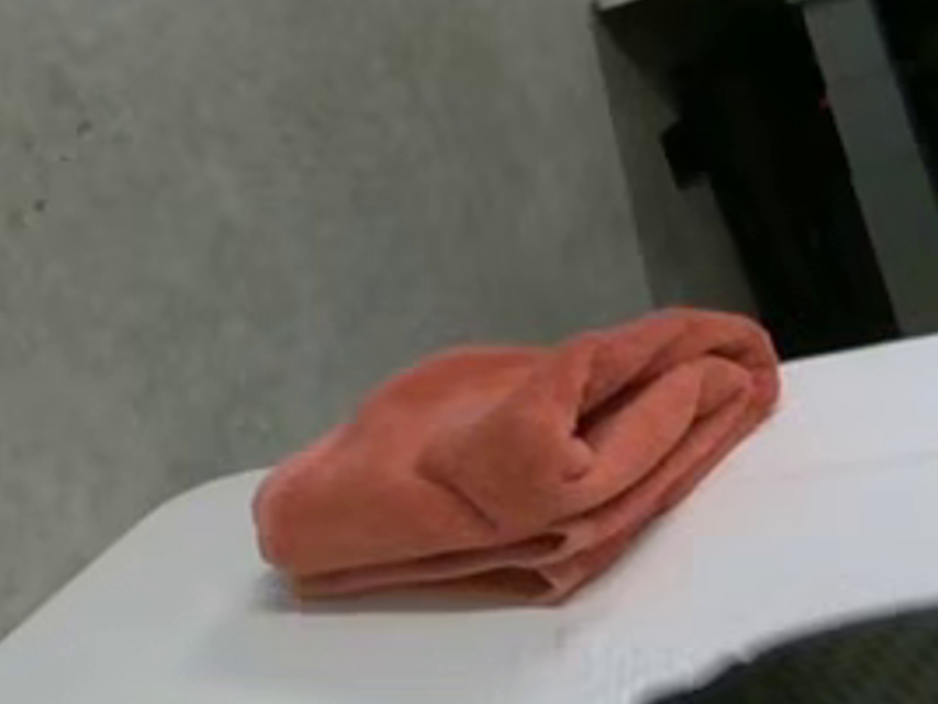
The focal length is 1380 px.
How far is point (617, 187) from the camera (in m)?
1.68
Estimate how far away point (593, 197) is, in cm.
160.9
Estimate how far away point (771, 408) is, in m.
0.65
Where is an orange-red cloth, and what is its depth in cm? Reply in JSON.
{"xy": [495, 467], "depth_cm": 54.8}
